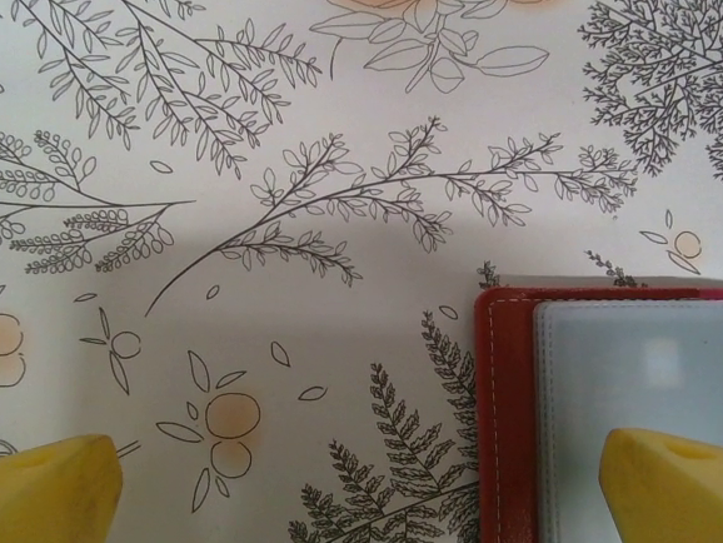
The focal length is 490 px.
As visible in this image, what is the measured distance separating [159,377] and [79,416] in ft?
0.066

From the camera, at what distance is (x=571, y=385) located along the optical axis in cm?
11.3

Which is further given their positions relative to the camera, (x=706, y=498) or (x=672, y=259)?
(x=672, y=259)

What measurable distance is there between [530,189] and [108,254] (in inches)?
4.25

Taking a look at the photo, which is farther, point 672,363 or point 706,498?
point 672,363

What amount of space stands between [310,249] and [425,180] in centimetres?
3.5

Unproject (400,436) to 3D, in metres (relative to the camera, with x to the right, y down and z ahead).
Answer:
(0.010, 0.040, 0.118)

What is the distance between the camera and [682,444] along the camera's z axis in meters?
0.082

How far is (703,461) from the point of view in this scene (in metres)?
0.076

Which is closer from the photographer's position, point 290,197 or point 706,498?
point 706,498

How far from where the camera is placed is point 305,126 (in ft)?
0.409

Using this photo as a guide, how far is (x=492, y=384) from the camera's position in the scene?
0.116m

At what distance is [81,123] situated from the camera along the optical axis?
119 mm

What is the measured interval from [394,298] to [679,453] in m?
0.065

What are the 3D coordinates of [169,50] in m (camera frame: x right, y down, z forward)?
(-0.049, -0.057, 0.124)

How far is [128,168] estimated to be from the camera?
11.9 centimetres

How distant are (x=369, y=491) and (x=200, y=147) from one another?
94 mm

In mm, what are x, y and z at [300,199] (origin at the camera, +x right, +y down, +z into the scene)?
(-15, -18, 122)

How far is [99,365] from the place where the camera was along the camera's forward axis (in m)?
0.113

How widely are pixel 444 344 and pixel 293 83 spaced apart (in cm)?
7.7

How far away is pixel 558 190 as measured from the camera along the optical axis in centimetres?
12.9
